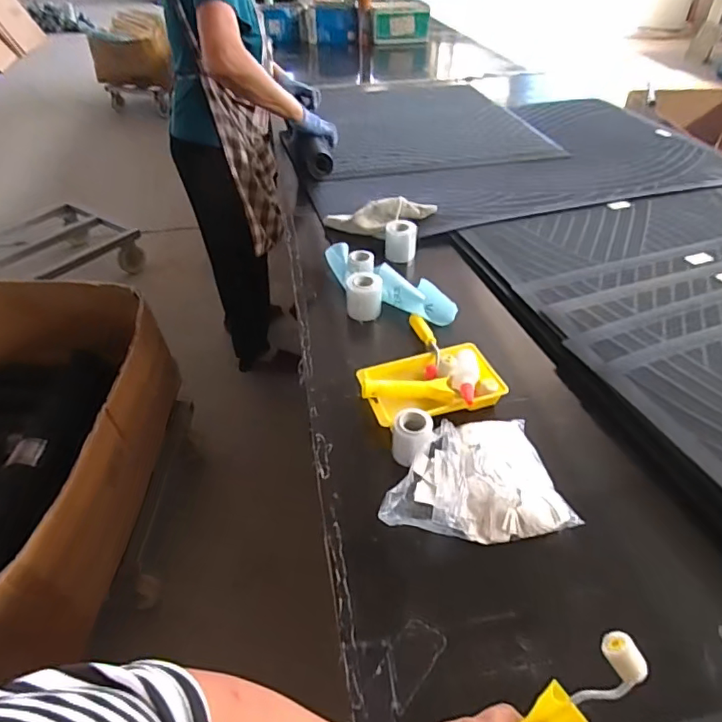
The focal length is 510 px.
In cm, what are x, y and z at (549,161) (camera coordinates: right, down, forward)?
(53.3, -56.3, 144.2)

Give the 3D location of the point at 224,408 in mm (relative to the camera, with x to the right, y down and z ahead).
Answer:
(-486, 170, 1815)

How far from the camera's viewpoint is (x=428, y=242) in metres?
1.174

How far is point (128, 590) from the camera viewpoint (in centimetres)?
130.6

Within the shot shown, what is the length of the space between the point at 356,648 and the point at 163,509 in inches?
47.91

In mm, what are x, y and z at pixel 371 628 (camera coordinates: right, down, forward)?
(11, 286, 546)

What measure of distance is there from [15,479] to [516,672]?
1.210 meters

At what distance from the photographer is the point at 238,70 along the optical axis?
1.244 meters

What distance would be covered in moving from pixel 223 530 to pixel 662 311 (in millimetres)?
1351

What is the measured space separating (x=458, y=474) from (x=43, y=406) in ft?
4.863

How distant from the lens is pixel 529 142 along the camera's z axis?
1.593 meters

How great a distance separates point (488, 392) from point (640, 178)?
0.999 meters

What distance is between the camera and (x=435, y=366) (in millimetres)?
814

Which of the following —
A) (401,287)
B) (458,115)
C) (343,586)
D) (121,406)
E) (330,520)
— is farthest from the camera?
(458,115)

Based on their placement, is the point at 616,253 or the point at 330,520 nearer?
the point at 330,520

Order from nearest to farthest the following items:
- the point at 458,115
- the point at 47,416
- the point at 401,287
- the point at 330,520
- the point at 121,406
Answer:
the point at 330,520 < the point at 401,287 < the point at 121,406 < the point at 47,416 < the point at 458,115

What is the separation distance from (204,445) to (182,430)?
0.088 m

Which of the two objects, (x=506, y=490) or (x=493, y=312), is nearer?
(x=506, y=490)

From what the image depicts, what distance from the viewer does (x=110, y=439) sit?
45.44 inches

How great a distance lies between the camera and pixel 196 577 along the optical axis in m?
1.548

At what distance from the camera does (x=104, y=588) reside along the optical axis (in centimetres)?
113.9

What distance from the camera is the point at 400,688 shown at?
0.506 m
